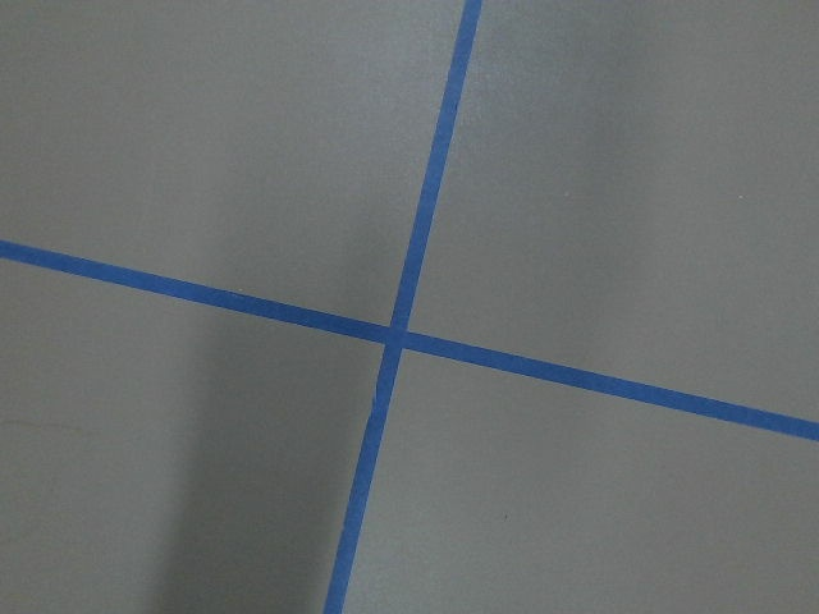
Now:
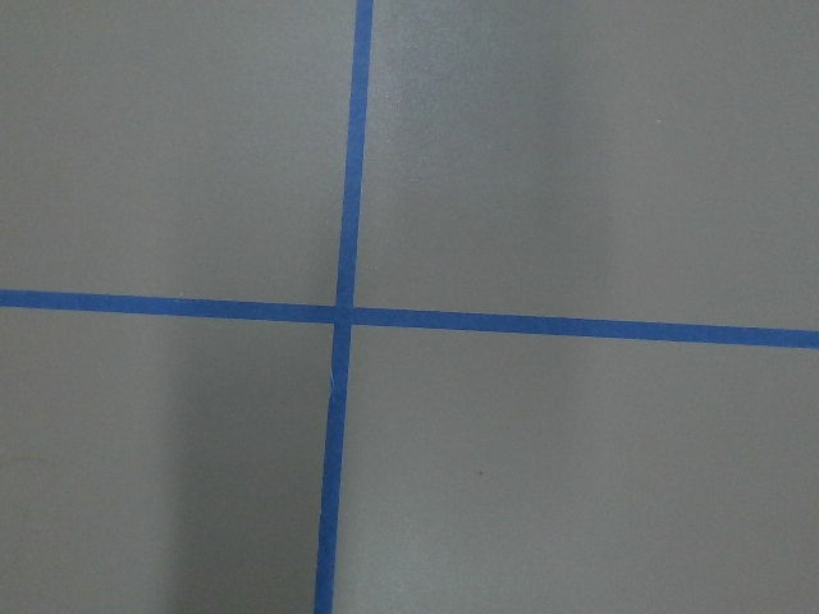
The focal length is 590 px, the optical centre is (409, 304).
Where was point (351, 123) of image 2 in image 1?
[434, 147]
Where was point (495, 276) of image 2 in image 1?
[552, 324]
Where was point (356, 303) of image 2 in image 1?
[410, 328]
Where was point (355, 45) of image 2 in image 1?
[450, 69]
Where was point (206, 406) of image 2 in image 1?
[247, 404]
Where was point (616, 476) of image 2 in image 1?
[637, 540]
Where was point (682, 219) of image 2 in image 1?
[746, 298]
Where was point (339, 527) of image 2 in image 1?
[358, 545]
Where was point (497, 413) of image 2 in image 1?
[531, 460]
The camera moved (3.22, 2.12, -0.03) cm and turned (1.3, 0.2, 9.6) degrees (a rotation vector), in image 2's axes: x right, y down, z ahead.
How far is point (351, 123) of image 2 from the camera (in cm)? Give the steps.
Match in image 1: (434, 147)
Lens distortion: small
With the camera's turn undone = (434, 147) rotated by (-1.3, -0.2, -9.6) degrees = (407, 159)
Parallax in x = 407 - 351 = 56 px
Pixels from centre = 407 - 409 = -2 px
Depth = (focal length · move right - pixels from centre · move ahead) / parallax = (590 · 3.22 - (-2) · (-0.03)) / 56 = (1899.8 - 0.06) / 56 = 1899.74 / 56 = 33.9 cm
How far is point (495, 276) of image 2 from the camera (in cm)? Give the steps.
Match in image 1: (552, 324)
Lens distortion: small
With the camera's turn undone = (552, 324) rotated by (-1.3, -0.2, -9.6) degrees = (552, 313)
Parallax in x = 552 - 495 = 57 px
Pixels from centre = 552 - 409 = 143 px
Depth = (focal length · move right - pixels from centre · move ahead) / parallax = (590 · 3.22 - 143 · (-0.03)) / 57 = (1899.8 - (-4.29)) / 57 = 1904.09 / 57 = 33.4 cm
